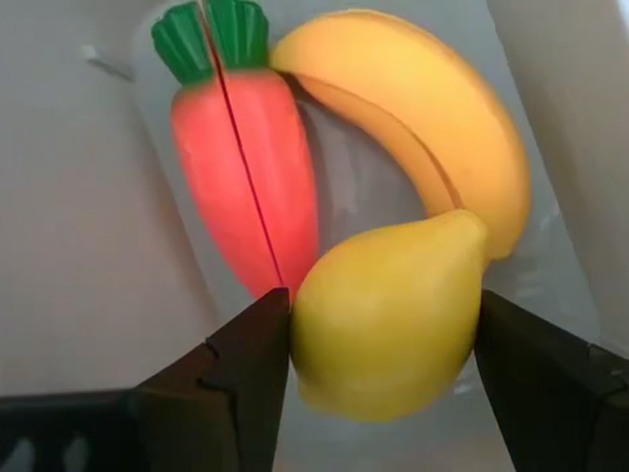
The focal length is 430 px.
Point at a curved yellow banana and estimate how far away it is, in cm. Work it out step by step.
Pixel: (421, 110)
Edges: (390, 153), (471, 68)
Size in pixels = √((471 - 390)² + (153 - 68)²) = 117 px
Real size ≈ 3.0 cm
Depth = focal length × real size / size in pixels = 430 × 3.0 / 117 = 11.0 cm
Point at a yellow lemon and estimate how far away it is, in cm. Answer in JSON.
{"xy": [381, 315], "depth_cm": 8.2}
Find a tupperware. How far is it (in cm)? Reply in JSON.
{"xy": [49, 197], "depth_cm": 9.6}
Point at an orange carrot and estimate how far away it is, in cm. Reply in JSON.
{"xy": [245, 172], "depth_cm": 11.1}
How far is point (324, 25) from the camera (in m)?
0.117
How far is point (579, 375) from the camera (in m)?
0.066
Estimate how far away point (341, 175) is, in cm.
13.9
